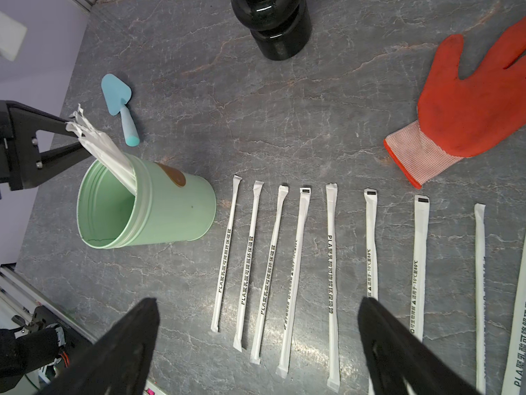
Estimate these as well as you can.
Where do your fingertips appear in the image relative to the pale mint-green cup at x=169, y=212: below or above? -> below
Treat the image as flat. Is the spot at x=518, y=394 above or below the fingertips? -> below
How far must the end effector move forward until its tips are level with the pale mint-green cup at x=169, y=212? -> around 7.3 in
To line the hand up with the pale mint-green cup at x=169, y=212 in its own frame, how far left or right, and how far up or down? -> left 4.4 in / down 3.1 in
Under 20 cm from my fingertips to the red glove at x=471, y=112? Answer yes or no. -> no
